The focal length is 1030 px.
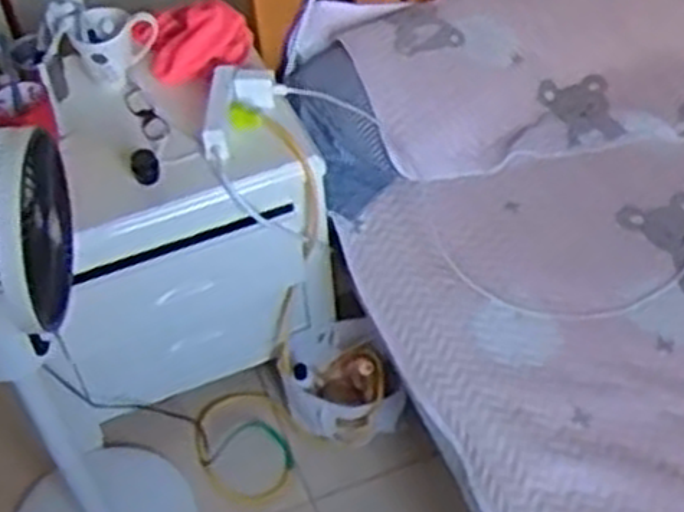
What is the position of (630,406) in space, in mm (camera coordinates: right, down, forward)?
(355, 186, 1263)

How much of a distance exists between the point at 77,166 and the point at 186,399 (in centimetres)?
43.4

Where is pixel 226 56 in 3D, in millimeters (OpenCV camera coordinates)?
(-171, -297, 1537)

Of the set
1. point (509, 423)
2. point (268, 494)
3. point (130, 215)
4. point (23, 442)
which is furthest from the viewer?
point (23, 442)

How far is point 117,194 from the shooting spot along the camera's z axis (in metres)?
1.42

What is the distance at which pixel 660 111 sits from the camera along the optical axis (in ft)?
5.16

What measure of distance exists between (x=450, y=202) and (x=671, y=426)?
438mm

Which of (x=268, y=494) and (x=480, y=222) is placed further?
(x=268, y=494)

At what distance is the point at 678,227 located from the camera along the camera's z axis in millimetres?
1437

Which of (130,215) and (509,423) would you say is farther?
(130,215)

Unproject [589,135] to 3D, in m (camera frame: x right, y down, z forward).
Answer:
(0.379, -0.184, 1.567)

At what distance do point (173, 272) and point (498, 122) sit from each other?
1.761 feet

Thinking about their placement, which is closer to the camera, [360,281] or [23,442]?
[360,281]

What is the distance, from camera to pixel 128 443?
1.65 meters

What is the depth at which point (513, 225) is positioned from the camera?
4.736 feet

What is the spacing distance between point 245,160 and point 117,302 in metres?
0.28

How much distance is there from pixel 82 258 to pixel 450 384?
1.711 feet

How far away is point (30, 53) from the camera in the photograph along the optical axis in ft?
5.06

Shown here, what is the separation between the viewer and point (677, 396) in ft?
4.16

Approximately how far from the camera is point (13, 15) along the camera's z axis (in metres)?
2.09

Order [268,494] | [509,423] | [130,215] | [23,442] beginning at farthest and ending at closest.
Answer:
[23,442], [268,494], [130,215], [509,423]

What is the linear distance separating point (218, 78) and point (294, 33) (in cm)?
17.0

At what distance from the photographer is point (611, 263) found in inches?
54.94
